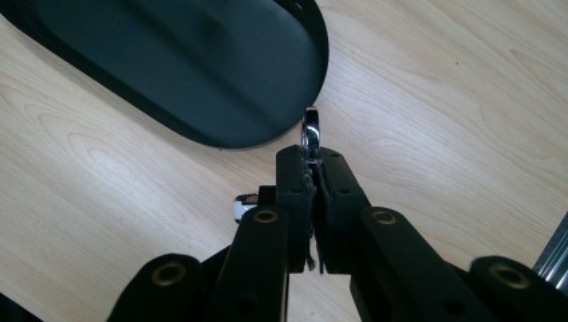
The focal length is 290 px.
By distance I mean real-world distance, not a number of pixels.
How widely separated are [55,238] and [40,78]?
0.14 m

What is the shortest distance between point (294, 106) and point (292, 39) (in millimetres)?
59

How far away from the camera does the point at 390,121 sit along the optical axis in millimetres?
259

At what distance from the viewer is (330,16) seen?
26.0 centimetres

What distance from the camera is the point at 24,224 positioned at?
245mm

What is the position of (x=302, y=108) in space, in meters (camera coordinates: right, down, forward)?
(0.017, -0.047, 0.253)

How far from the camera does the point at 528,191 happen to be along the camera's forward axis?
26.2cm

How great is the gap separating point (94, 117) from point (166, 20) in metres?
0.10

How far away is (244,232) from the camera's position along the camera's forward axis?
6.8 centimetres

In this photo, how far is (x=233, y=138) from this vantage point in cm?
25.1

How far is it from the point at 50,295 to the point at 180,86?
0.681 feet

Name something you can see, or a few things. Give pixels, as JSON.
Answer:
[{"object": "silver key ring", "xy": [310, 132]}]

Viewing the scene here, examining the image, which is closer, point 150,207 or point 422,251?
point 422,251

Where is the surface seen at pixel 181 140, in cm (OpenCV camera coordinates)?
(-8.8, -1.9, 25.2)

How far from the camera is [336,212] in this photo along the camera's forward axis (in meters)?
0.08

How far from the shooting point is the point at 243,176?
25.2cm

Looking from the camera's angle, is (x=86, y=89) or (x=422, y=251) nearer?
(x=422, y=251)

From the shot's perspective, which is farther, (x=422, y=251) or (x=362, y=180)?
(x=362, y=180)
